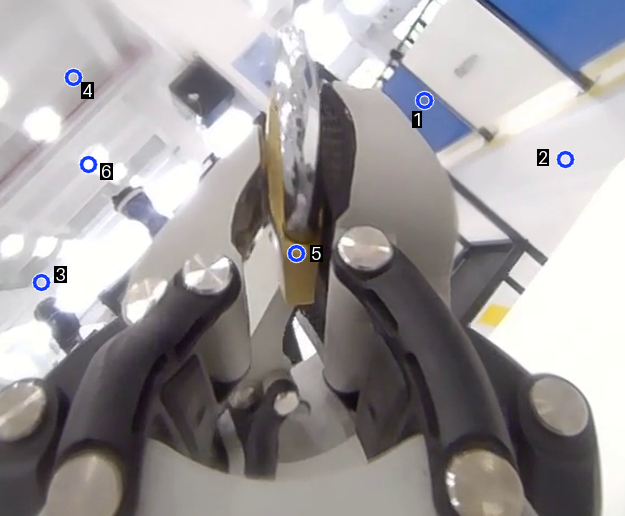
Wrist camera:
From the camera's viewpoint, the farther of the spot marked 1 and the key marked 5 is the spot marked 1.
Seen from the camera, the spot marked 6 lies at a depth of 18 feet.
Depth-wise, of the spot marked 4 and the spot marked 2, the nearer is the spot marked 2.
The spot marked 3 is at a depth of 20 feet.
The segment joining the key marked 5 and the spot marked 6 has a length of 19 feet.
